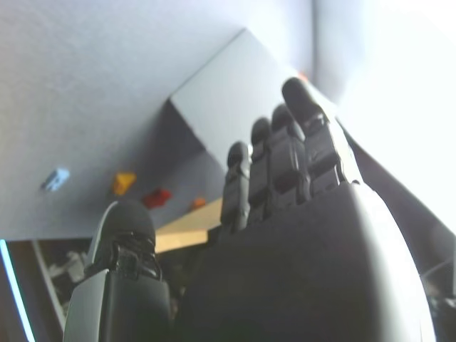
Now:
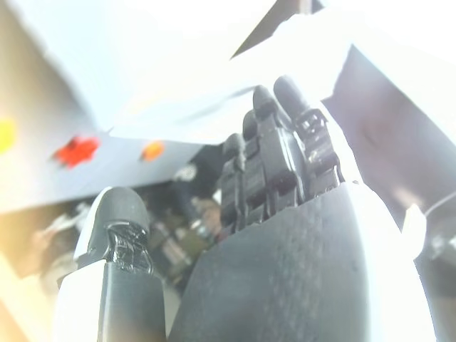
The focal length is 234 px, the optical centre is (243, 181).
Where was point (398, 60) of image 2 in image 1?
[393, 157]
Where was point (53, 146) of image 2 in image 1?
[146, 192]
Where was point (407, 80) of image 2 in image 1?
[401, 171]
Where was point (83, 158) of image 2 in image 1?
[158, 204]
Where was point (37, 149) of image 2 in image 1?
[137, 192]
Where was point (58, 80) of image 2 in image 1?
[172, 151]
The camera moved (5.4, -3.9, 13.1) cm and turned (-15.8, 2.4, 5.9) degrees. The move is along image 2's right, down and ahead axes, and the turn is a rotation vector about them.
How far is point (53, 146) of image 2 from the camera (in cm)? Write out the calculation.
In image 1: (146, 192)
Lens distortion: small
Without the rotation = (146, 192) rotated by (15.8, -2.4, -5.9) degrees = (131, 137)
Parallax in x = 131 − 53 = 78 px
Pixels from centre = 131 − 243 = -112 px
Depth = (focal length × move right − pixels from centre × move ahead) ÷ parallax = (234 × 5.4 − (-112) × 13.1) ÷ 78 = (1263.6 − (-1467.2)) ÷ 78 = 2730.8 ÷ 78 = 35.0 cm
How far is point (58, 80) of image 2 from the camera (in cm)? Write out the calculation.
In image 1: (172, 151)
Lens distortion: small
Without the rotation = (172, 151) rotated by (15.8, -2.4, -5.9) degrees = (149, 89)
Parallax in x = 149 − 58 = 91 px
Pixels from centre = 149 − 243 = -94 px
Depth = (focal length × move right − pixels from centre × move ahead) ÷ parallax = (234 × 5.4 − (-94) × 13.1) ÷ 91 = (1263.6 − (-1231.4)) ÷ 91 = 2495 ÷ 91 = 27.4 cm
